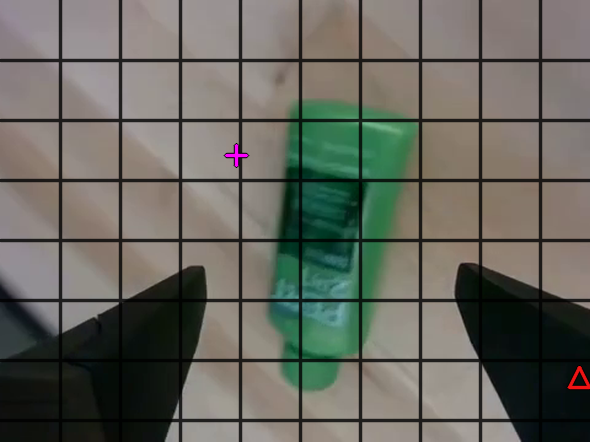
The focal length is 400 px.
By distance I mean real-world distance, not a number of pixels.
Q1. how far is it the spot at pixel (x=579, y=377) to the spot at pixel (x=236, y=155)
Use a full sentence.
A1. The spot at pixel (x=579, y=377) and the spot at pixel (x=236, y=155) sit about 12.3 centimetres from each other.

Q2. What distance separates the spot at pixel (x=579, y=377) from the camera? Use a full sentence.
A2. The spot at pixel (x=579, y=377) sits 6.6 centimetres from the camera.

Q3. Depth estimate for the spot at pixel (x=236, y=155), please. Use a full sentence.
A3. Relative to the camera, the spot at pixel (x=236, y=155) sits at a depth of 15.3 centimetres.

